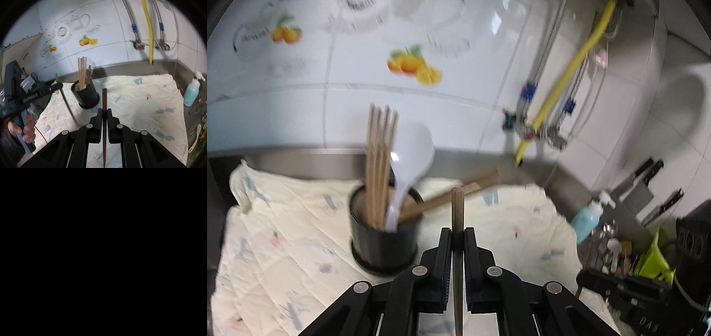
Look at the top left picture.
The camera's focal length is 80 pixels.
So how far away from us is the holder at <86, 95> in this picture? Report lengths in centimetres. Roughly is fine.
=> 32 cm from the camera.
Tell me how far it is between the holder at <86, 95> and the point at <56, 66>. Report lengths in centimetres. Roughly is fine.
=> They're about 36 cm apart.
Depth estimate for the point at <144, 56>, please. Report lengths in centimetres. Roughly is fine.
=> Depth: 35 cm.
Relative to the camera, is the darker chopstick at <104, 98> nearer than the yellow hose at <150, 38>? (Y/N)
=> Y.
Tell me the distance between the yellow hose at <150, 38> and the point at <144, 56>. Report lengths in centimetres. Roughly is fine.
=> Approximately 11 cm.
